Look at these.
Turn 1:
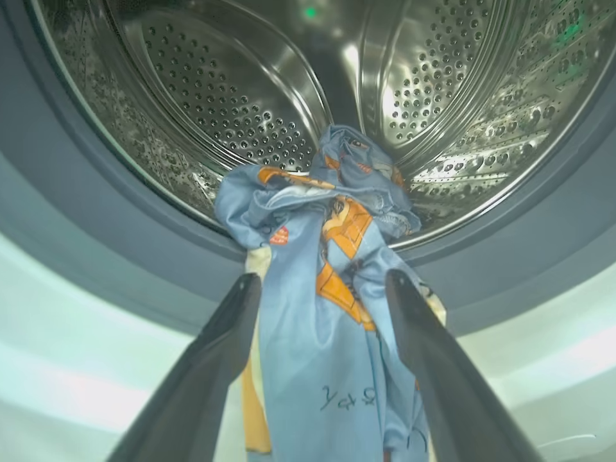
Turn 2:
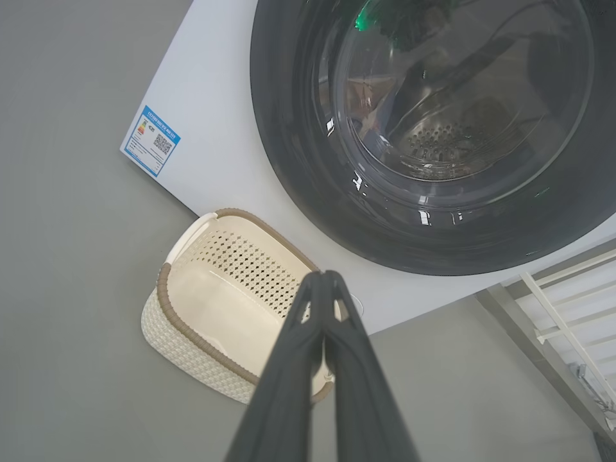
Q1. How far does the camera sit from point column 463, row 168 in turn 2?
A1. 394 millimeters

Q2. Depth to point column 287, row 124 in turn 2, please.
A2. 378 millimeters

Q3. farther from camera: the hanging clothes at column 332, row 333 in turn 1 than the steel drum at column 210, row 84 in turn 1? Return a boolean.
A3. False

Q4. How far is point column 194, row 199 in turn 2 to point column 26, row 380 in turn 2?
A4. 298 millimeters

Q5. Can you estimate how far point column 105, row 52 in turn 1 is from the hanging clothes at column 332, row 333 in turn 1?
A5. 318 millimeters

